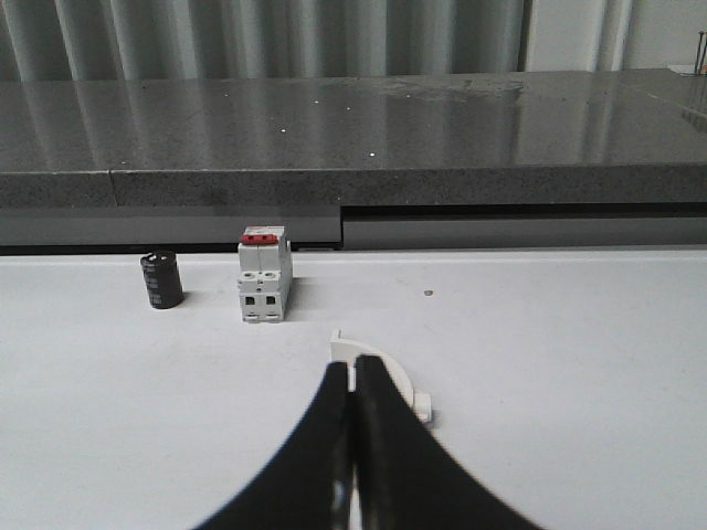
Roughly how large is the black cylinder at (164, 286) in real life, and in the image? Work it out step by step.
Actual size: about 5.3 cm
Opposite edges: (156, 251), (169, 307)
Size in pixels = sqrt((169 - 156)^2 + (307 - 251)^2) = 57 px
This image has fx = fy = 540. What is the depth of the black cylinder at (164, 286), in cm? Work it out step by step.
Depth = focal length * actual size / size in pixels = 540 * 5.3 / 57 = 50.2 cm
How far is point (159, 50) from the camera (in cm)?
101.5
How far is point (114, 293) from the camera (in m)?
0.525
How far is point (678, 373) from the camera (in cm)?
39.8
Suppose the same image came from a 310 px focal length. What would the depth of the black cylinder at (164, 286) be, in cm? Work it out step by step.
Depth = focal length * actual size / size in pixels = 310 * 5.3 / 57 = 28.8 cm
